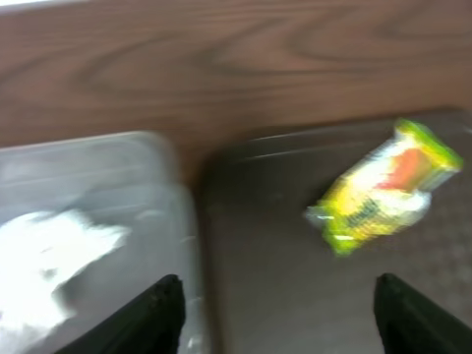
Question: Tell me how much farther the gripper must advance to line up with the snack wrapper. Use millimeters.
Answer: ~153 mm.

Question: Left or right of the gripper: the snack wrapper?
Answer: Right.

